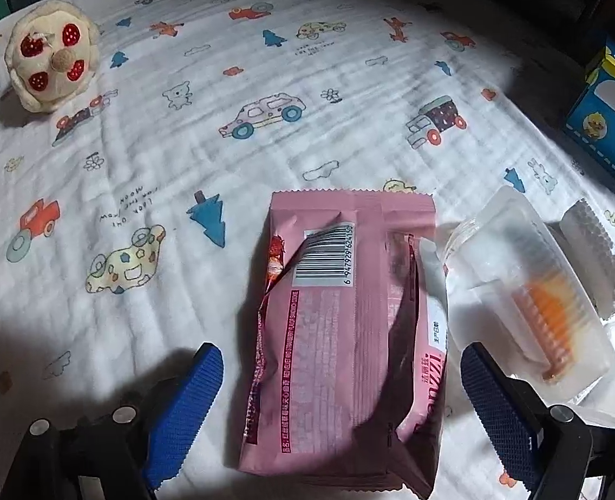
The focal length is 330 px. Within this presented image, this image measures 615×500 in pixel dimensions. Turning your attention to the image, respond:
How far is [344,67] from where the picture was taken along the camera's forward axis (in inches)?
8.32

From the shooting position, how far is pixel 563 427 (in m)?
0.055

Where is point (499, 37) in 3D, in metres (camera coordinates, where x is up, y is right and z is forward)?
(0.246, 0.210, 0.275)

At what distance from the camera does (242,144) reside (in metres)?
0.174

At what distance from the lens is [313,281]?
0.403 ft

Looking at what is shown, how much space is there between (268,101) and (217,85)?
0.133ft

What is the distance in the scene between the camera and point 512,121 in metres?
0.202

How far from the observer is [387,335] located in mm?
110

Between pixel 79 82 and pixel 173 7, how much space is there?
14.8 cm

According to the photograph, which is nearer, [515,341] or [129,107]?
[515,341]

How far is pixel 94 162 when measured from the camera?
166 millimetres

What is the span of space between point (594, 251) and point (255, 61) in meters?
0.243

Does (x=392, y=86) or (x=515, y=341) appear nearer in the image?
(x=515, y=341)

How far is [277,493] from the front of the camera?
10.2 centimetres

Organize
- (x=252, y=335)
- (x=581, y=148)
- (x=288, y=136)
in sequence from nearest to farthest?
(x=252, y=335) < (x=288, y=136) < (x=581, y=148)

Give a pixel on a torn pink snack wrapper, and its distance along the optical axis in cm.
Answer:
(339, 338), 11.1 cm

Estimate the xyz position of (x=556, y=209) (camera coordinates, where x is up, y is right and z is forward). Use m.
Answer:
(0.027, 0.157, 0.168)

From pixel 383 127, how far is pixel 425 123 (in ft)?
0.097

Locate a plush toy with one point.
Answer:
(50, 62)
